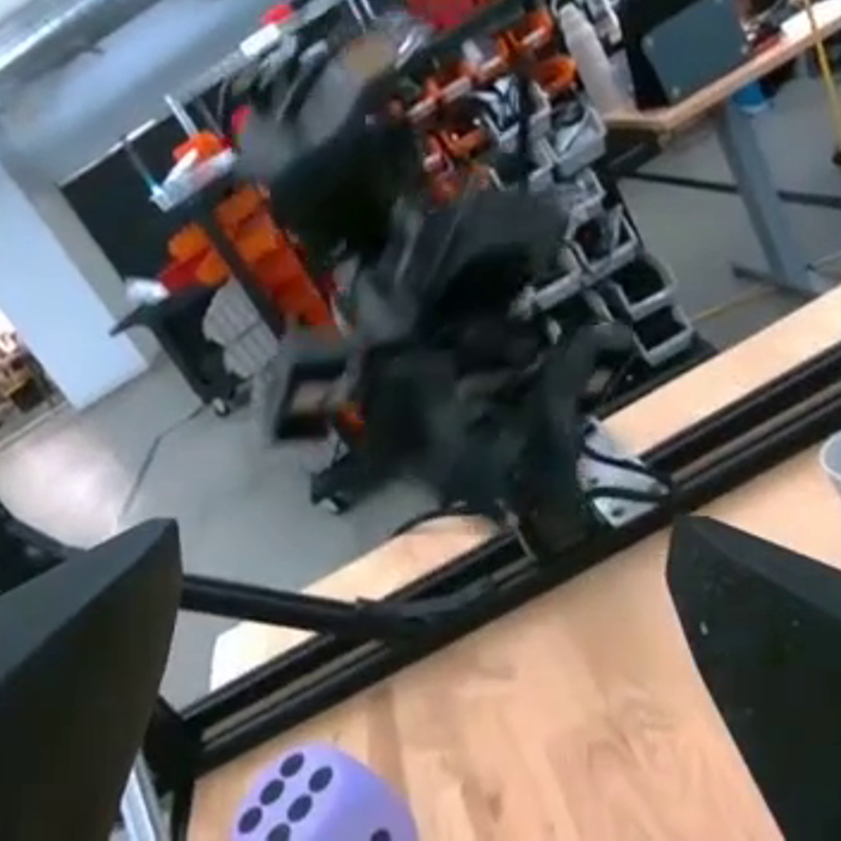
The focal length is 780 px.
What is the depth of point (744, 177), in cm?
225.3
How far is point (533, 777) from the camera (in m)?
0.457
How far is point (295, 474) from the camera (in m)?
3.242
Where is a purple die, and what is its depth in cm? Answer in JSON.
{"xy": [316, 801], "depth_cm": 42.2}
